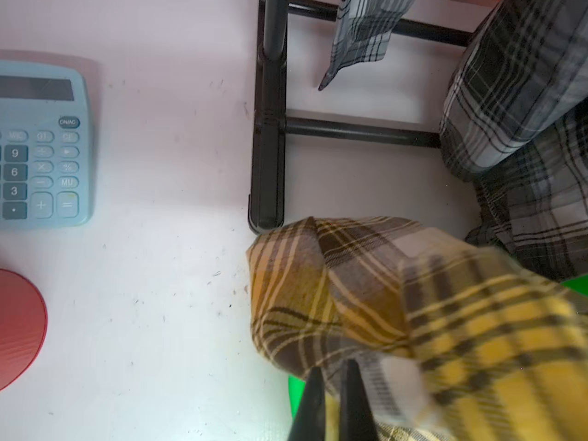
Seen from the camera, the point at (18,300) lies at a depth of 28.3 centimetres.
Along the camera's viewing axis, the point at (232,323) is 33.5 centimetres out.
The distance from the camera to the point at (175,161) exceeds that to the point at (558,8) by 17.6 centimetres.
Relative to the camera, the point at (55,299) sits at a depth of 31.7 centimetres.
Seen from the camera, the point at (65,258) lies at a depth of 32.5 centimetres.
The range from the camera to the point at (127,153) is 35.2 centimetres.
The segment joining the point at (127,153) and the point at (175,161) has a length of 4.9 centimetres.
